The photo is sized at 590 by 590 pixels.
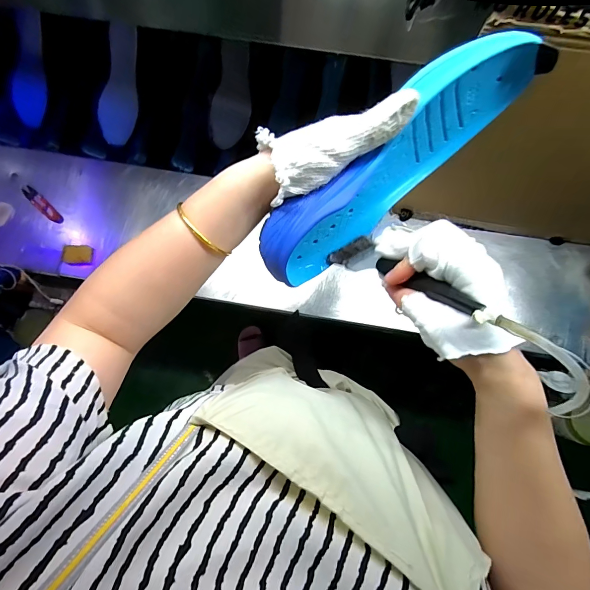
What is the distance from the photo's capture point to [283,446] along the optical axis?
231 mm

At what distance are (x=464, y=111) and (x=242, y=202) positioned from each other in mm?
204

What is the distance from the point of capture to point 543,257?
680 millimetres

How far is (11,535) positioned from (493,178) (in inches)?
29.49

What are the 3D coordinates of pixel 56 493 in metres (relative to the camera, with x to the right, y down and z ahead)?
(-0.114, 0.095, 0.170)

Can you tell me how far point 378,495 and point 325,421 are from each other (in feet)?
0.188

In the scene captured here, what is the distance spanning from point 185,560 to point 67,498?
0.066 metres

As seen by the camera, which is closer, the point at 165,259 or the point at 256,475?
the point at 256,475

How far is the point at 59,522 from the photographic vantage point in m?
0.170

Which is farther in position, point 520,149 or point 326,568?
point 520,149

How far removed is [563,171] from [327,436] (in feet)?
1.907

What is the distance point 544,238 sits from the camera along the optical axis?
67.7 centimetres

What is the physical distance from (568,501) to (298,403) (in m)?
0.211

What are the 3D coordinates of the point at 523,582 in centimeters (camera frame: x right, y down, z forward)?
(16.2, 20.4, 25.2)

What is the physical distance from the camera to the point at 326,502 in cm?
21.4

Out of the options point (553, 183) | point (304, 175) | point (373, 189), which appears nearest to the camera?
point (304, 175)

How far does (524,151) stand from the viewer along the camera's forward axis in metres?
0.585

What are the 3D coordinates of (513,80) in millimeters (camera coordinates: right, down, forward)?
(174, -171, 281)

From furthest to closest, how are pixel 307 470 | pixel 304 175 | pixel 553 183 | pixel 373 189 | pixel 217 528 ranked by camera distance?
pixel 553 183 > pixel 373 189 > pixel 304 175 > pixel 307 470 > pixel 217 528

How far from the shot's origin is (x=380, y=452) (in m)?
0.264

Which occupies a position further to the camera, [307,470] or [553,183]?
[553,183]

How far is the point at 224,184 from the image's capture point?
0.283m

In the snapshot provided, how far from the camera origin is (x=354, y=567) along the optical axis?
0.648ft
